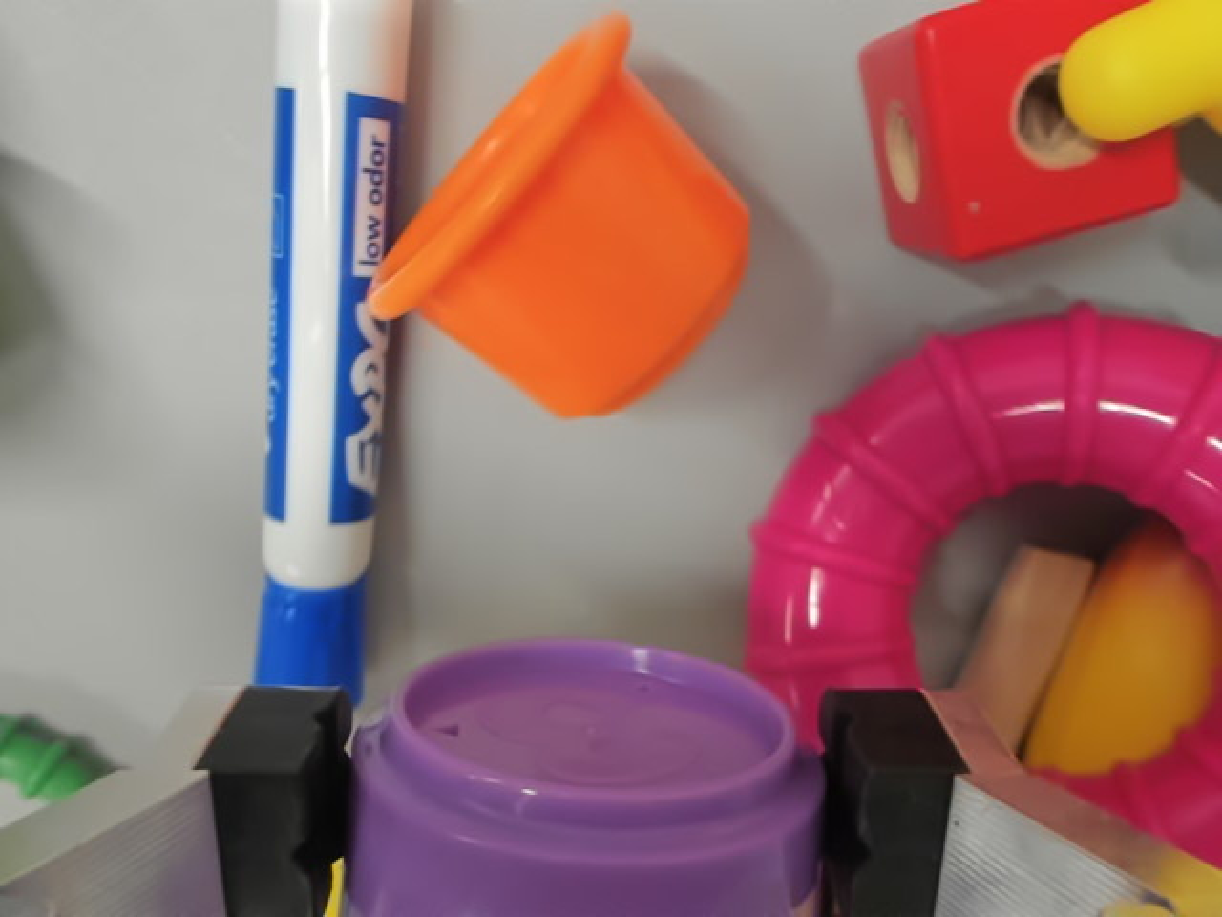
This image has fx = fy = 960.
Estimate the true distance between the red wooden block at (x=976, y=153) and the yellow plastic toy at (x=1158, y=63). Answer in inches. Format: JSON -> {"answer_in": 0.9}
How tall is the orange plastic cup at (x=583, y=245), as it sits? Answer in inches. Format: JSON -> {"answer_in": 1.7}
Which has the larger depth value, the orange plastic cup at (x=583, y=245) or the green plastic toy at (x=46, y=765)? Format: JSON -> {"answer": "green plastic toy"}
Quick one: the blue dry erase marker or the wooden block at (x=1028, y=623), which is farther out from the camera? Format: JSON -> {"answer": "wooden block"}
